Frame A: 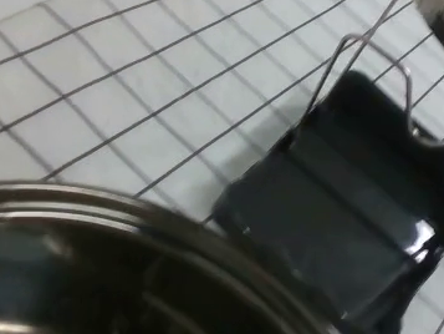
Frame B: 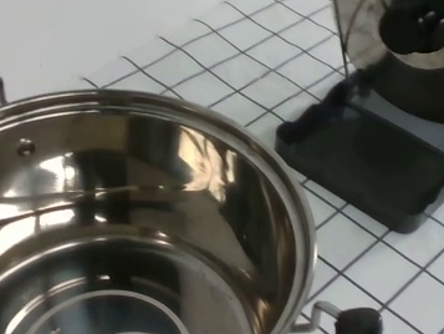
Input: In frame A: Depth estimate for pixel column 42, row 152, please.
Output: 489 millimetres
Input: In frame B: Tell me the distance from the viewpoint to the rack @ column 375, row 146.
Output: 641 millimetres
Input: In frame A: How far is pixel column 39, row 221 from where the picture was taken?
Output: 299 millimetres
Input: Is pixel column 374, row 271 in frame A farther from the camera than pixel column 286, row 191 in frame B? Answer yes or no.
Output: yes
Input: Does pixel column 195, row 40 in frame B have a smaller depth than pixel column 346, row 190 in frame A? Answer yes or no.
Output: no
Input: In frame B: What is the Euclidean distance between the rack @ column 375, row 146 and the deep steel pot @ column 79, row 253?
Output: 274 millimetres
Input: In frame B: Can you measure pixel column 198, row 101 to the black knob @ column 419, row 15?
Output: 238 millimetres
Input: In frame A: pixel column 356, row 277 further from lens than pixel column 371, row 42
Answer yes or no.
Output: no
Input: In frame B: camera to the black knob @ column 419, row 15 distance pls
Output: 531 millimetres
